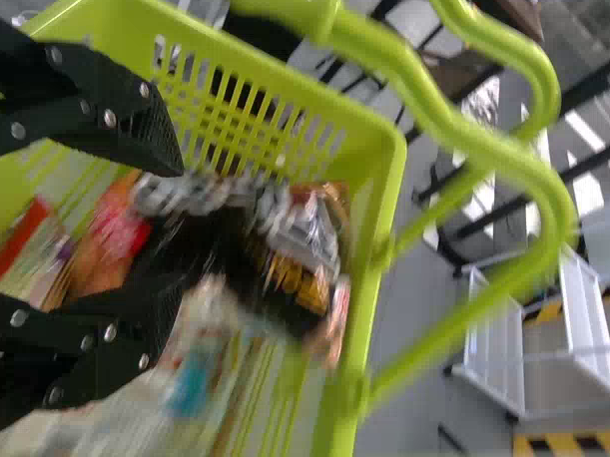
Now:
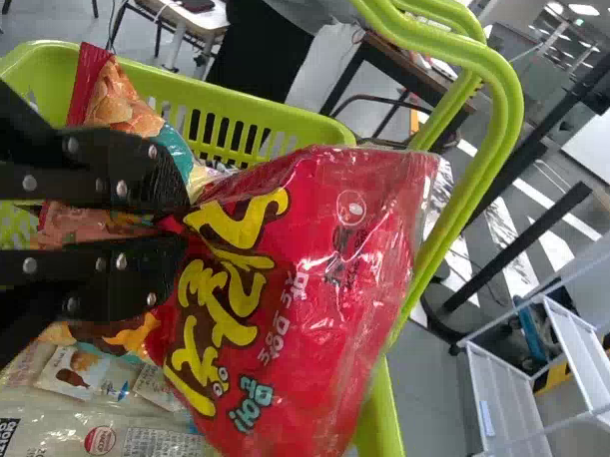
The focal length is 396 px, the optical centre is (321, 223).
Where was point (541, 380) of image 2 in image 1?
[533, 314]
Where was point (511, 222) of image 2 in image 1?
[549, 157]
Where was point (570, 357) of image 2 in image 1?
[566, 301]
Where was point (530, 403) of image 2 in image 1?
[517, 335]
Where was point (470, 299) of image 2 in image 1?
[485, 229]
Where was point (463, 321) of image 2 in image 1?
[473, 249]
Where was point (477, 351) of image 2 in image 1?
[479, 280]
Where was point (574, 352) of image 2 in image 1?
[572, 298]
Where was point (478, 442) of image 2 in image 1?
[460, 356]
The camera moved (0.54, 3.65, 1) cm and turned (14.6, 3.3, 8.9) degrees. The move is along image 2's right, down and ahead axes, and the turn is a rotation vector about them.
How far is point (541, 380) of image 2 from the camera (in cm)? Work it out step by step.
Same point in image 1: (533, 314)
Lens distortion: small
Without the rotation = (533, 314) rotated by (-14.6, -3.3, -8.9) degrees = (541, 388)
Shift in y = 388 - 380 = 8 px, too small to triangulate
Estimated depth ≈ 177.0 cm
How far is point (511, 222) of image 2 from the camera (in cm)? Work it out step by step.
Same point in image 1: (549, 157)
Lens distortion: small
Without the rotation = (549, 157) rotated by (-14.6, -3.3, -8.9) degrees = (511, 228)
Shift in y = 228 - 222 = 6 px, too small to triangulate
Estimated depth ≈ 362.0 cm
